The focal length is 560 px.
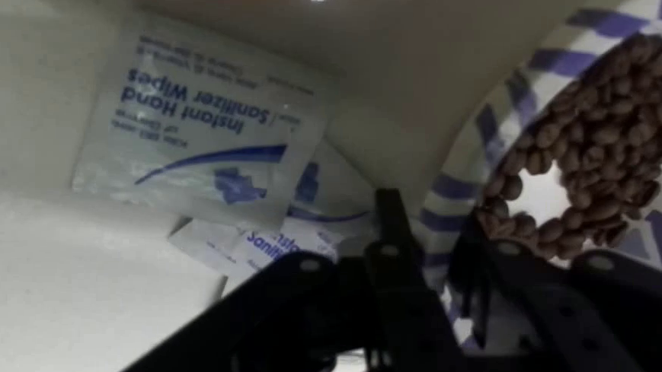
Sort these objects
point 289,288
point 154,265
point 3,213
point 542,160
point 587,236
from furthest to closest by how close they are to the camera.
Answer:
point 587,236 → point 542,160 → point 154,265 → point 3,213 → point 289,288

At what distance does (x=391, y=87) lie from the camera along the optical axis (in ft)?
0.50

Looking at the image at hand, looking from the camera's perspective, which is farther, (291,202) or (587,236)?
(587,236)

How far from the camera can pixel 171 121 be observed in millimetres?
135

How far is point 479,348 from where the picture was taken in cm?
13.1

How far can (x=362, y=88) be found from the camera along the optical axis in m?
0.15

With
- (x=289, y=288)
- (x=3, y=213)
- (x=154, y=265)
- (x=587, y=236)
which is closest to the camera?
(x=289, y=288)

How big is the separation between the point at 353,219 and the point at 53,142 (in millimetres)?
86

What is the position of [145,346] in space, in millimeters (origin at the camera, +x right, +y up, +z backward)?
(-58, -50, -176)

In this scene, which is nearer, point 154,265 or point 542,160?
point 154,265

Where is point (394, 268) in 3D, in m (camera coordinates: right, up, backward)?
(0.014, -0.018, -0.122)

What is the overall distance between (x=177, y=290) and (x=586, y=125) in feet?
0.46

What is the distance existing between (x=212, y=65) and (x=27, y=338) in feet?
0.32

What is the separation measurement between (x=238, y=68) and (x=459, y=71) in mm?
63

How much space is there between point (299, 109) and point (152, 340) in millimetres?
88

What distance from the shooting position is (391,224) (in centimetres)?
14.4

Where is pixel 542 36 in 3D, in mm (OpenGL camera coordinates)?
(60, 43, -159)

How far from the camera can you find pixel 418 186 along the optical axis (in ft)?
0.58

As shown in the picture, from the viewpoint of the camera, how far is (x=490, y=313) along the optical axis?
4.96 inches

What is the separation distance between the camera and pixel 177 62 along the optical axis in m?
0.13

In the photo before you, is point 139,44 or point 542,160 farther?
point 542,160

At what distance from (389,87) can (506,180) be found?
0.191ft

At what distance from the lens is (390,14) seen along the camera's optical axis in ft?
0.46
